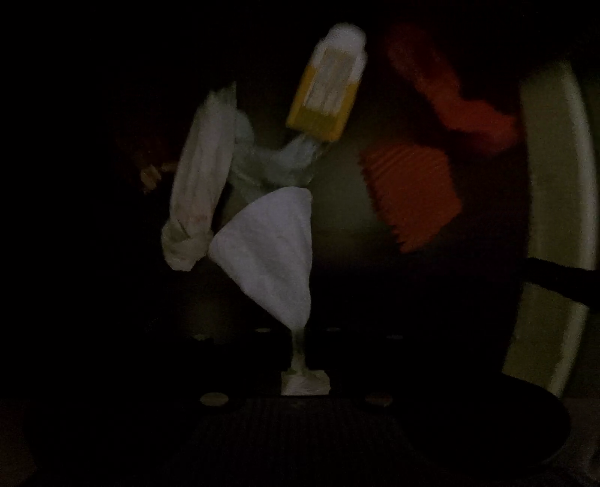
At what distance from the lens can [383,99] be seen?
0.733 feet

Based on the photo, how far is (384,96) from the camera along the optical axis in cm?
22.3

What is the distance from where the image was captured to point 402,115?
225 mm
